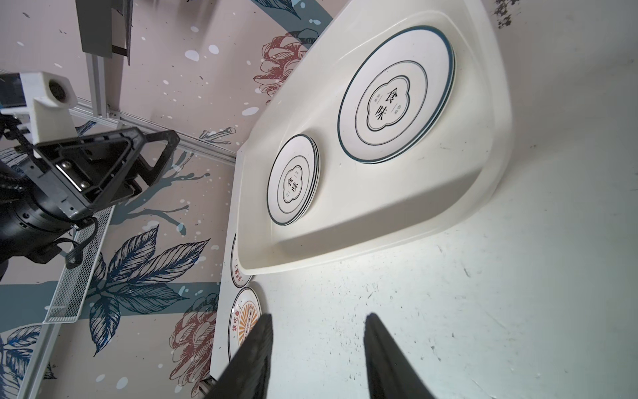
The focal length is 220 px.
Prompt: how far away is point (111, 56) from the camera in this shot
a. 15 inches b. 27 inches
Response: a. 15 inches

Prompt: What's the range from the camera to point (508, 217)?
a. 14 inches b. 2 inches c. 8 inches d. 4 inches
Response: c. 8 inches

Prompt: In terms of depth, which comes first from the camera: point (181, 126) or point (499, 384)?
a. point (499, 384) b. point (181, 126)
Response: a. point (499, 384)

Prompt: What depth does the camera see point (58, 67) at?
a. 37 inches b. 23 inches
Response: b. 23 inches

Prompt: Of point (305, 356) and point (247, 25), which sits deeper in the scene?
a. point (247, 25) b. point (305, 356)
Response: a. point (247, 25)

